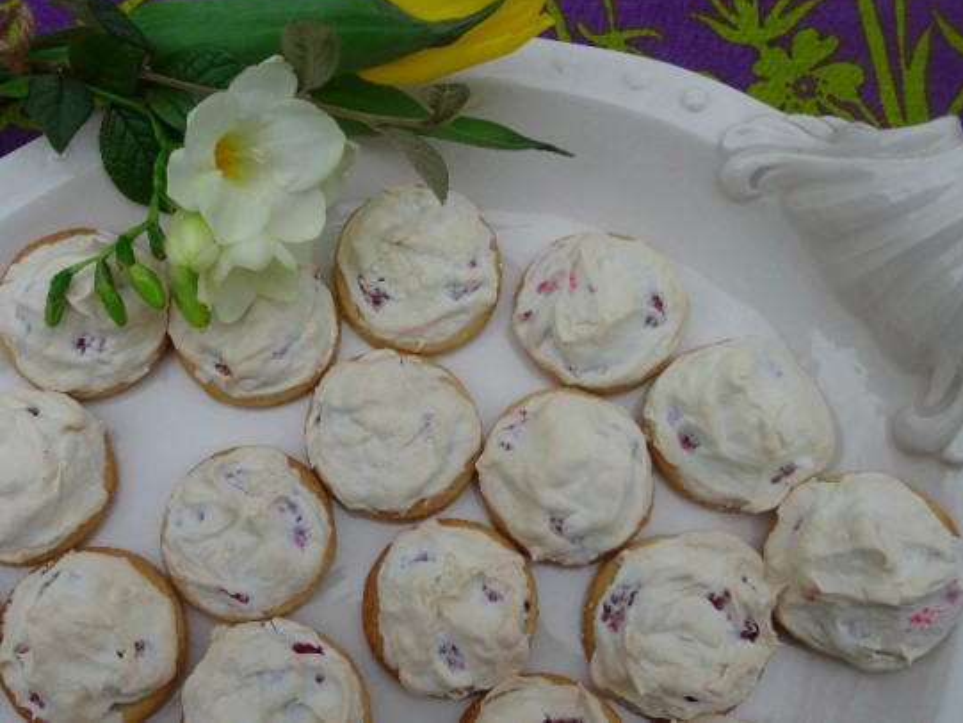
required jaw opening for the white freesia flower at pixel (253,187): 0.04 m
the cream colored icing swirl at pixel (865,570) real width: 0.05 m
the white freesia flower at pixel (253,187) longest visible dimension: 0.07 m
